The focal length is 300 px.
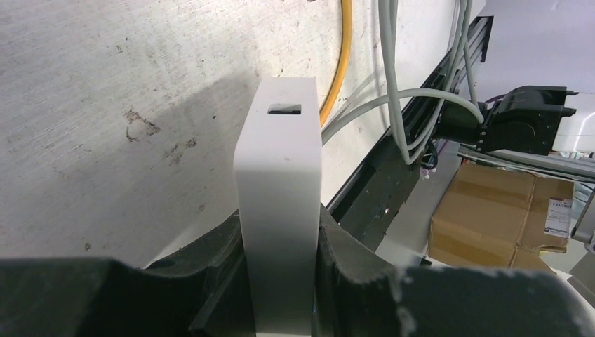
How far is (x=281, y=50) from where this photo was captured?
6.53 inches

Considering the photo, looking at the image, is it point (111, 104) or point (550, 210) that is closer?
point (111, 104)

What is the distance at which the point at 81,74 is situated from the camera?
0.097 metres

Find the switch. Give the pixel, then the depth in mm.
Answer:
(279, 190), 79 mm

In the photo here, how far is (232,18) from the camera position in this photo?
0.445 feet

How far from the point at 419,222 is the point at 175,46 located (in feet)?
1.998

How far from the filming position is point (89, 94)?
100 mm

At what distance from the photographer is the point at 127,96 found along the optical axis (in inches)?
4.32

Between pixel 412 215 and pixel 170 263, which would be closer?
pixel 170 263

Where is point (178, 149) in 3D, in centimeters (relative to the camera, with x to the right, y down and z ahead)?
(-5.2, -1.0, 13.3)

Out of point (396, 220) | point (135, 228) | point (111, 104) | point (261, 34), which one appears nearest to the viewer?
point (111, 104)

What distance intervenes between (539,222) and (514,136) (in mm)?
399

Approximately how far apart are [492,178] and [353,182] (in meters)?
0.660

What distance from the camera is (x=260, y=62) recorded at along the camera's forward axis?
0.156 meters

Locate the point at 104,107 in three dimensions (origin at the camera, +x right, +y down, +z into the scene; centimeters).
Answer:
(-6.7, -2.3, 10.5)

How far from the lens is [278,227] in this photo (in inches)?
3.41

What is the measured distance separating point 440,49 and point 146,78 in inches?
15.86

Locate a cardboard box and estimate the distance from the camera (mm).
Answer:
(491, 211), 700 mm

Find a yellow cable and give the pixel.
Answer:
(342,63)

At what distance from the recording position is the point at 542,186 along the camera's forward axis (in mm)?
721
